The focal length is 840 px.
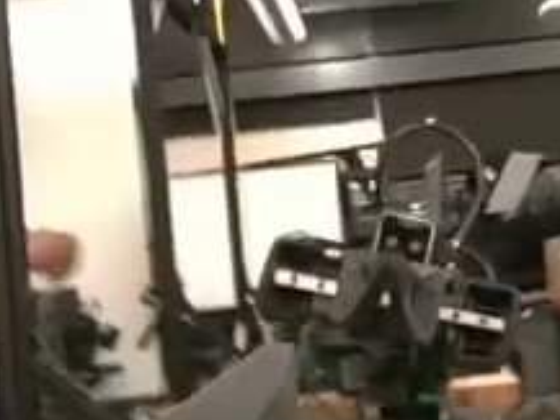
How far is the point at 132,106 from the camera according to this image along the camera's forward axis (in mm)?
4429

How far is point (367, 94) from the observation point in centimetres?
495.5

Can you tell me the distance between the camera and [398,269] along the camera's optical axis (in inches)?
21.29

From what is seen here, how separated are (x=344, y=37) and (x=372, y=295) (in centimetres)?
455.5

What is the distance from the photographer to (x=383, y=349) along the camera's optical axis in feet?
1.943

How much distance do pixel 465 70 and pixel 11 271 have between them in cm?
437.7

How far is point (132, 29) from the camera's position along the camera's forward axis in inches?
175.63

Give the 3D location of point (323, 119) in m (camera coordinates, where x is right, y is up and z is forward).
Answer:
(0.277, 0.529, 4.986)

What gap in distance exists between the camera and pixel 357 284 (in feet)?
1.886

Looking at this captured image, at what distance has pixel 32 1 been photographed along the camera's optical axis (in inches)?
171.20

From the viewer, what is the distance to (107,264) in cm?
423.2

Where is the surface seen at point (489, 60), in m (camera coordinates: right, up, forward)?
(1.235, 0.878, 4.842)

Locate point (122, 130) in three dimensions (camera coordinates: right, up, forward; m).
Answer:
(-0.771, 0.400, 4.403)

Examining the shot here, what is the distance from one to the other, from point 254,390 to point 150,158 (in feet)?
14.259

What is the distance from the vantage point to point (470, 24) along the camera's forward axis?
4870 mm
